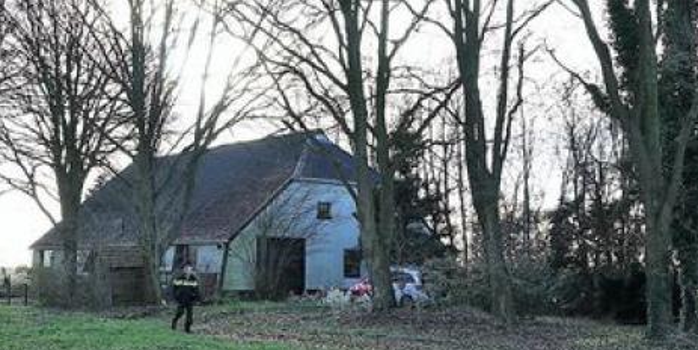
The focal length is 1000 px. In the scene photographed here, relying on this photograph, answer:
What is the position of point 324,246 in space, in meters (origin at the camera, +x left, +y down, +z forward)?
(1.02, 3.01, 42.45)

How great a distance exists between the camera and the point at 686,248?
22892mm

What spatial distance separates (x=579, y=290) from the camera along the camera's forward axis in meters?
31.4

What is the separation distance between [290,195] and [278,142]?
86.0 inches

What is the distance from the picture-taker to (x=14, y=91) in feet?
113

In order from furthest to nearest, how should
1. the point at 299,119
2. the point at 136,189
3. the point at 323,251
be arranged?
1. the point at 323,251
2. the point at 136,189
3. the point at 299,119

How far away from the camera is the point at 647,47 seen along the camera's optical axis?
58.2 feet

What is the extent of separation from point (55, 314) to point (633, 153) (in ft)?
53.5

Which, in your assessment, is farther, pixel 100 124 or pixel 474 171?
pixel 100 124

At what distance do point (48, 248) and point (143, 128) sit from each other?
1063 inches

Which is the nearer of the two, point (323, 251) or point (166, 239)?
point (166, 239)

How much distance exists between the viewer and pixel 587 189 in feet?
148

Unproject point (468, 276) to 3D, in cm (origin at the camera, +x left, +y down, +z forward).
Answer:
(-329, 281, 2795)

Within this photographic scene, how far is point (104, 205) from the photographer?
162ft

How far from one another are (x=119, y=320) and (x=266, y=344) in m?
8.07

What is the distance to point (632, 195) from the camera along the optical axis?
3521 cm

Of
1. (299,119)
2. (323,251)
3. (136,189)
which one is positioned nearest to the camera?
(299,119)

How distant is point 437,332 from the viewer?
2034 centimetres

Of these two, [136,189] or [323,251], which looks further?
[323,251]

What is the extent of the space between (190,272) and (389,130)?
9133 mm

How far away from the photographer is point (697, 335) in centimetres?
1907

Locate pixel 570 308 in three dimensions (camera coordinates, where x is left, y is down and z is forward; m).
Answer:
(-6.83, 4.10, 31.24)

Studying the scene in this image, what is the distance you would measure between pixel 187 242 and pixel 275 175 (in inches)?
178
